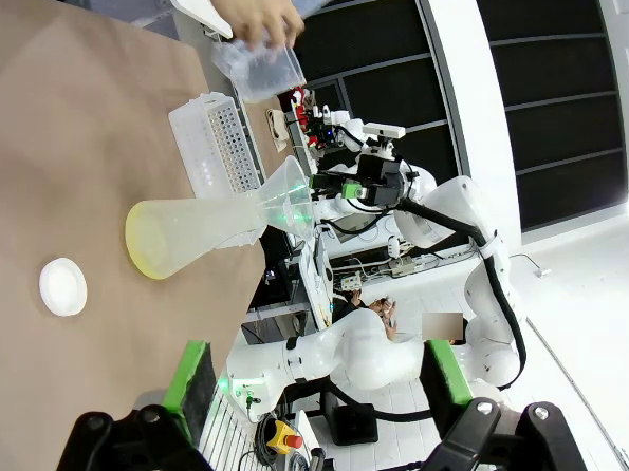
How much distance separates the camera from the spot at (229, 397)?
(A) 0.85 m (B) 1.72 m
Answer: A
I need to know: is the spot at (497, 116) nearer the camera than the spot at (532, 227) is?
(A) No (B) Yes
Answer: B
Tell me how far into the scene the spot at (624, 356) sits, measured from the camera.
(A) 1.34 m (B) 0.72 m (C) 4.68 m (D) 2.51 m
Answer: D
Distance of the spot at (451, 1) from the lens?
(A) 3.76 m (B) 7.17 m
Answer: A
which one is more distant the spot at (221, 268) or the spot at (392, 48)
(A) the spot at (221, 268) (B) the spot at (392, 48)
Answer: B
